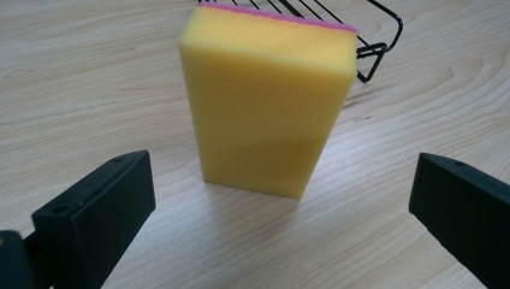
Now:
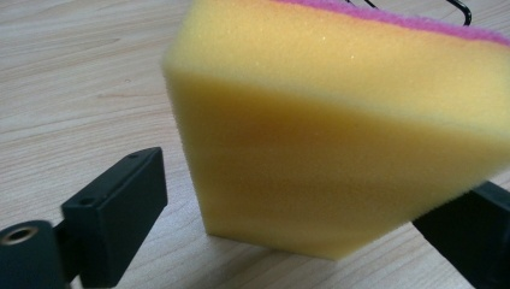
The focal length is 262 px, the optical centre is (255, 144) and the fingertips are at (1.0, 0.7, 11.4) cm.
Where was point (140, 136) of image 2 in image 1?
[153, 117]
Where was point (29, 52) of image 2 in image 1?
[68, 58]
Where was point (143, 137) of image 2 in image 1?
[156, 118]
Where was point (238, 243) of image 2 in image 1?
[226, 188]
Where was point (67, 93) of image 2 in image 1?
[98, 87]
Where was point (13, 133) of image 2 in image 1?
[60, 115]
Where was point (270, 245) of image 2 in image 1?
[249, 187]
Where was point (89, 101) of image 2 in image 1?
[115, 93]
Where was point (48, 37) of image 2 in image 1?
[81, 47]
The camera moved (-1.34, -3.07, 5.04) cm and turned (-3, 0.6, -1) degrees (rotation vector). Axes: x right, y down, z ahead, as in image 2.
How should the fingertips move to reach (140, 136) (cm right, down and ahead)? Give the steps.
In image 1: (153, 117)
Lens distortion: small
Without the rotation = (153, 117) rotated by (3, -0.6, 1) degrees = (150, 101)
Disparity in y = 101 - 136 = -35 px
Pixels from centre = 101 - 144 = -43 px
Depth = (focal length × move down - pixels from centre × move ahead) / disparity = (262 × (-3.07) - (-43) × 5.04) / (-35) = (-804.34 - (-216.72)) / (-35) = -587.62 / (-35) = 16.8 cm
Right of the camera = (x - centre x) × depth / focal length = (140 - 255) × 16.8 / 262 = -7.4 cm
Down from the camera = (y - centre y) × depth / focal length = (136 - 144) × 16.8 / 262 = -0.5 cm
Offset = (right, down, depth) - fingertips = (-7.4, -0.5, 16.8) - (1.0, 0.7, 11.4) = (-8.4, -1.2, 5.4) cm
Is that point where the fingertips would close? no
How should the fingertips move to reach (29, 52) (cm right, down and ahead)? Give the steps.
In image 1: (68, 58)
Lens distortion: small
Without the rotation = (68, 58) rotated by (3, -0.6, 1) degrees = (62, 38)
Disparity in x = 62 - 29 = 33 px
Pixels from centre = 62 - 255 = -193 px
Depth = (focal length × move right - pixels from centre × move ahead) / disparity = (262 × (-1.34) - (-193) × 5.04) / 33 = (-351.08 - (-972.72)) / 33 = 621.64 / 33 = 18.8 cm
Right of the camera ≈ -16.4 cm
Down from the camera ≈ -6.7 cm
Offset = (right, down, depth) - fingertips = (-16.4, -6.7, 18.8) - (1.0, 0.7, 11.4) = (-17.4, -7.4, 7.4) cm
Is that point where the fingertips would close? no
